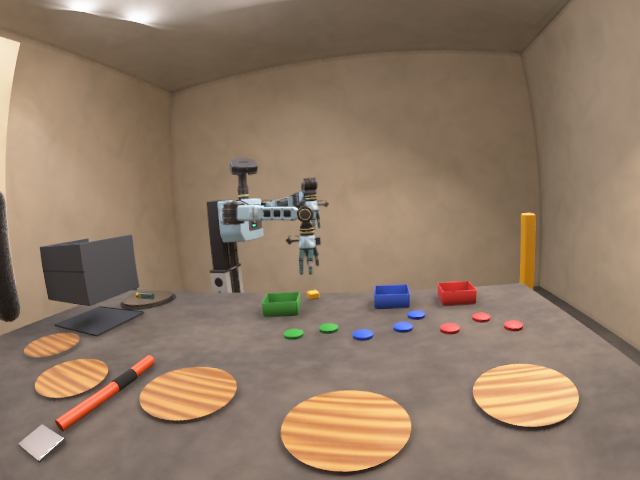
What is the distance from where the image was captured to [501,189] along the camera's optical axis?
354.8 cm

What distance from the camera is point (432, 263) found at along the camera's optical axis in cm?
384.5

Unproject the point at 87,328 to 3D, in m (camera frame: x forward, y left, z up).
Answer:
(0.951, 0.883, -0.336)

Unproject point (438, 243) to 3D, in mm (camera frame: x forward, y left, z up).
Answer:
(3799, -1485, -44)

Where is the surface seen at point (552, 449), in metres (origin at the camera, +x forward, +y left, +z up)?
(0.328, -0.367, -0.331)

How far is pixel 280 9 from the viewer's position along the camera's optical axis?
98.96 inches

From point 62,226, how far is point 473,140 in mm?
4779

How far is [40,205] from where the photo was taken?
219.3 centimetres

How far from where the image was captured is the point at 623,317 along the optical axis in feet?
5.885

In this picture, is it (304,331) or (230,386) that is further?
(304,331)

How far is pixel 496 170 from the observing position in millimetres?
3531

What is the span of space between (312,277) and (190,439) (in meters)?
3.718

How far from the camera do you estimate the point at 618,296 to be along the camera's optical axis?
1.894 meters

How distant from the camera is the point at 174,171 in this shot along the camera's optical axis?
439.4 cm

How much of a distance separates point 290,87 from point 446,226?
272.0 cm

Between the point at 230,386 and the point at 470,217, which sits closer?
the point at 230,386

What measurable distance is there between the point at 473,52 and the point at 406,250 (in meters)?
2.829

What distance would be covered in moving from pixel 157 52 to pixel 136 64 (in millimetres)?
405

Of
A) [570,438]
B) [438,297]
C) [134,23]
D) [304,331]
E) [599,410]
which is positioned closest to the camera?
[570,438]

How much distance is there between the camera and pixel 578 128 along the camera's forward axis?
235.9 centimetres

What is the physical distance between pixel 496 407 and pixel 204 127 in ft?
15.314

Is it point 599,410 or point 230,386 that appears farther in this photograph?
point 230,386

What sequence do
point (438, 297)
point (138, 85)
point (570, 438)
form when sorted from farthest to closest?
point (138, 85), point (438, 297), point (570, 438)
